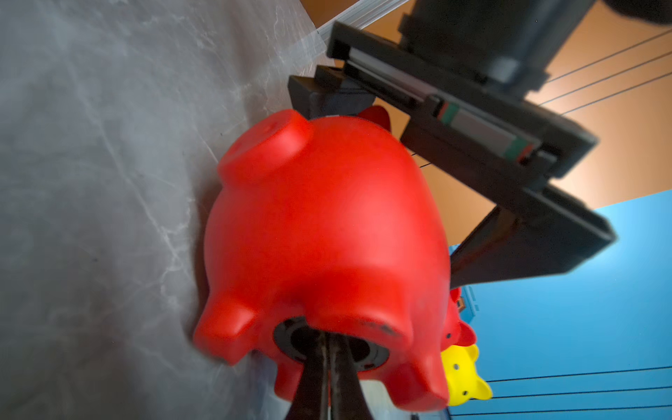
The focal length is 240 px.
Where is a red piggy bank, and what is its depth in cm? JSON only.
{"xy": [327, 247], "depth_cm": 7.1}
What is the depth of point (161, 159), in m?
0.101
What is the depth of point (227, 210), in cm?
8.5
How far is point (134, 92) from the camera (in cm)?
9.9
